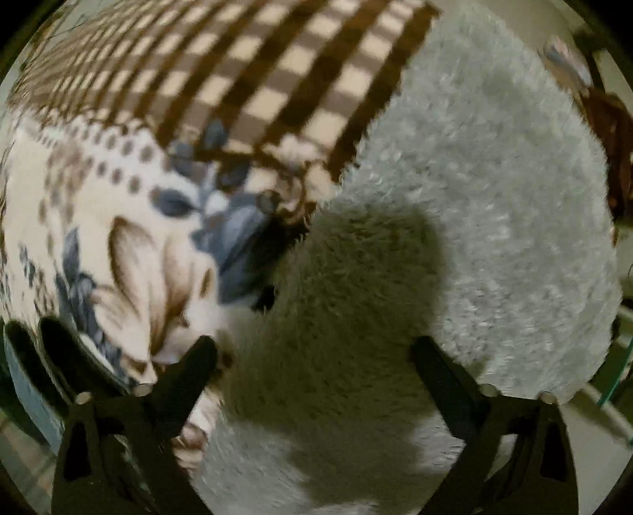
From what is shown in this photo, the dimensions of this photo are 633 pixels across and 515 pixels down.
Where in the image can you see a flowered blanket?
(79,206)

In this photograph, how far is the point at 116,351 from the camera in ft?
0.46

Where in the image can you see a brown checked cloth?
(253, 79)

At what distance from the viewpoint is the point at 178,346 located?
0.13 m

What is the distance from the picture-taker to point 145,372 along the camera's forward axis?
0.453 feet

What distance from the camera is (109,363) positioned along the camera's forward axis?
14.4 cm
